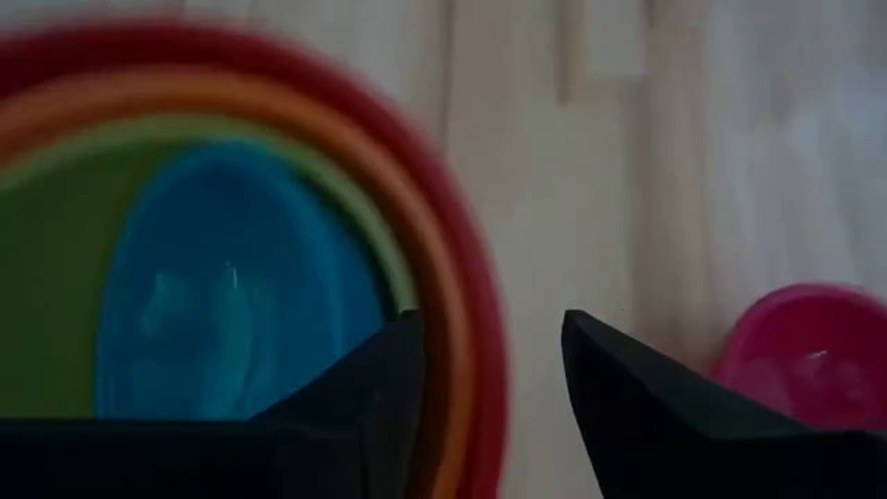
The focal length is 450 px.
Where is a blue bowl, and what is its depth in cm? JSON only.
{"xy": [223, 240], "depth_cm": 18.3}
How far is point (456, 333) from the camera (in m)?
0.154
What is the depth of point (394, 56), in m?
0.286
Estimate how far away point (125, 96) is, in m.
0.168
